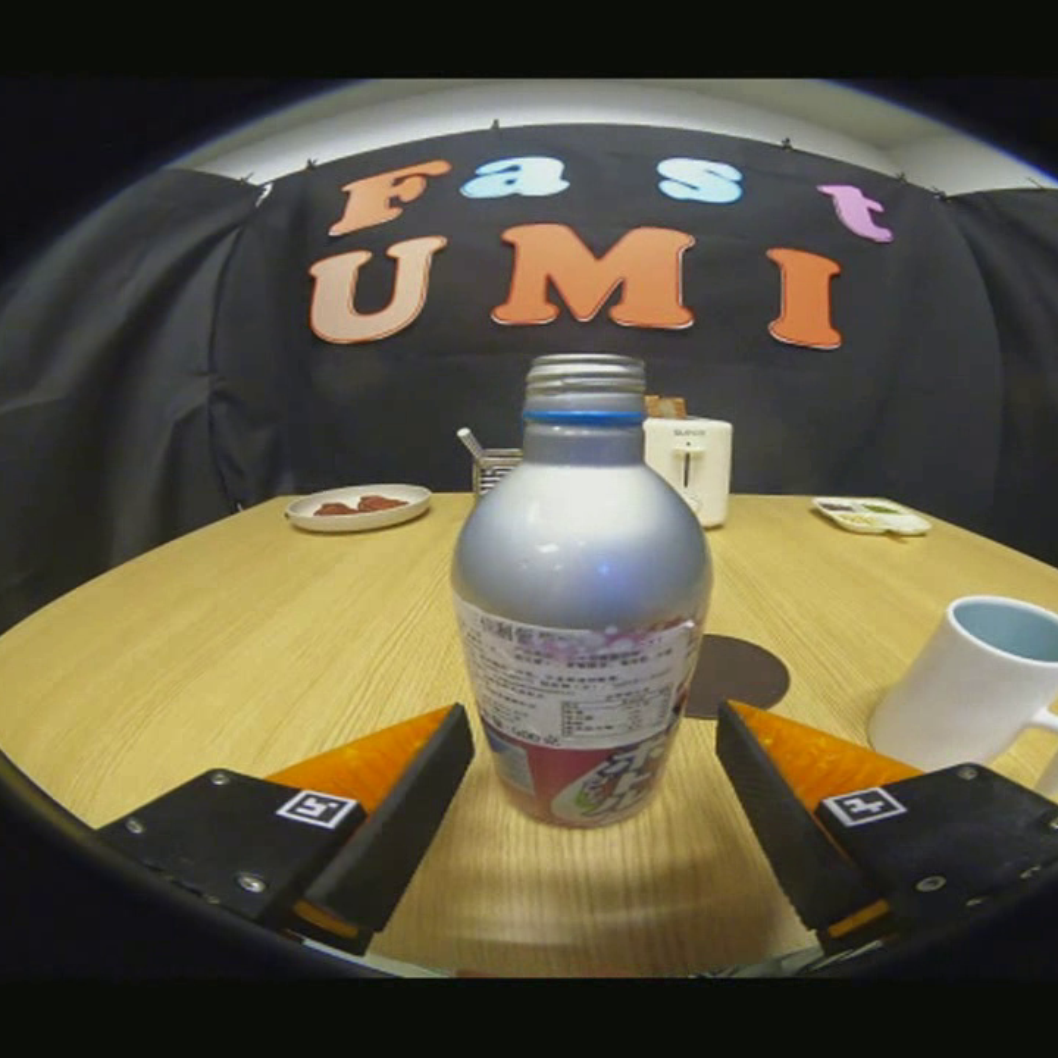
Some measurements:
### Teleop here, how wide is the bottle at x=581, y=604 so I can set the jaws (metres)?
Roughly 0.060 m

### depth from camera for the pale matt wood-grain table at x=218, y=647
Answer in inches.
Roughly 10.5 in

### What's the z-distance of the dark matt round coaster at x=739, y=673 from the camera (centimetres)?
Roughly 23.5 cm

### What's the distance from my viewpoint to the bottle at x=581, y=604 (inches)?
Roughly 3.9 in

